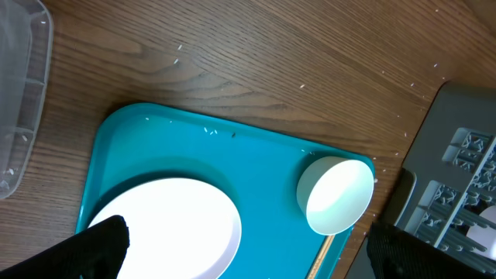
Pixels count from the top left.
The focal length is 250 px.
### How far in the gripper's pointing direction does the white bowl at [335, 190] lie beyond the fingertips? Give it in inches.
Approximately 10.0 inches.

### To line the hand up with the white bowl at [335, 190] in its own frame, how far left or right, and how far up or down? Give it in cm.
Go 13.7 centimeters to the right and 17.5 centimeters down.

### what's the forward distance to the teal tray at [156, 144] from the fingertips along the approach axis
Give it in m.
Close to 0.176 meters.

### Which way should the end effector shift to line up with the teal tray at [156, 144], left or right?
Easy: left.

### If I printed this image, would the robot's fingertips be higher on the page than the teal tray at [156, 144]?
No.

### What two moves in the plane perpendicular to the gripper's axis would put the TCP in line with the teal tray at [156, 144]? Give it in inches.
To center the teal tray at [156, 144] on the tool axis, the gripper moves 4.0 inches to the left and 2.1 inches down.

